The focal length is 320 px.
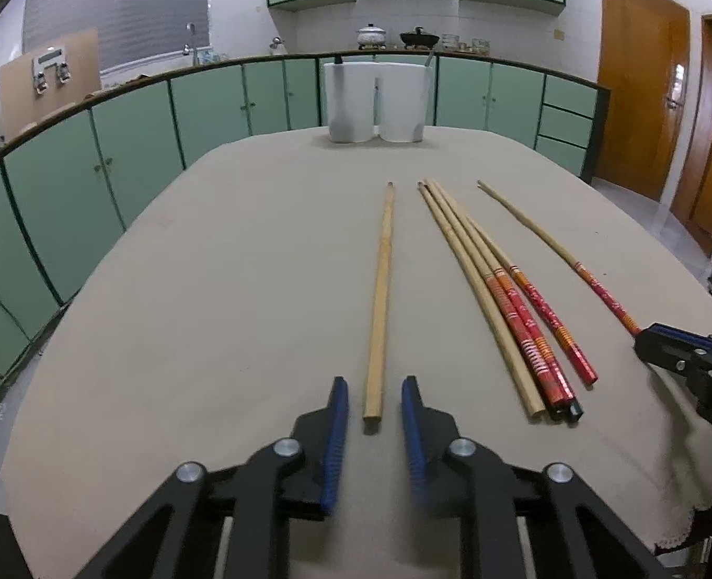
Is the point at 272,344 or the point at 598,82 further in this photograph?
the point at 598,82

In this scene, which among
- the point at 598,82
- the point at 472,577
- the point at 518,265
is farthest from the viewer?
the point at 598,82

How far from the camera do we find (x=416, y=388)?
0.366ft

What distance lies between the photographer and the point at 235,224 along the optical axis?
254mm

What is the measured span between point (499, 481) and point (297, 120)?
249.9cm

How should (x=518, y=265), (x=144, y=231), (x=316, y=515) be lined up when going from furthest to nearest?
1. (x=144, y=231)
2. (x=518, y=265)
3. (x=316, y=515)

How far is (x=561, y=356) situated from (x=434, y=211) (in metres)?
0.153

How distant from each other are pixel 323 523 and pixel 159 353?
0.123m

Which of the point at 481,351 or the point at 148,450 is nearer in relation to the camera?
the point at 148,450

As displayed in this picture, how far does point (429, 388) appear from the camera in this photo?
0.130 meters

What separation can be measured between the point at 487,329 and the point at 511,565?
127 mm

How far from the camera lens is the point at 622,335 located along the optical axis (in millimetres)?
143

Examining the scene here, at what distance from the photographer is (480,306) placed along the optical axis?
16.7cm

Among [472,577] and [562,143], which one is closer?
[472,577]

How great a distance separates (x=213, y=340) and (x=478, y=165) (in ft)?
1.168

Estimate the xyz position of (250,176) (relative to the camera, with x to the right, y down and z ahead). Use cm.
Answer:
(-12.5, -13.4, 35.1)

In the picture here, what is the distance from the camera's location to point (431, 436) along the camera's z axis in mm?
85

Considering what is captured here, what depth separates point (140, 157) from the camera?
1.142m

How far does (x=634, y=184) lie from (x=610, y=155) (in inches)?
14.28

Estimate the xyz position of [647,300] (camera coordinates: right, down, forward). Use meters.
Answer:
(0.214, 0.004, 0.164)

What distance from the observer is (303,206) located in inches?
10.72

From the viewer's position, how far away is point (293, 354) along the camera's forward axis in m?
0.148

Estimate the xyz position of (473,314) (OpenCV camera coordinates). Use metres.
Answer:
(0.063, 0.013, 0.163)
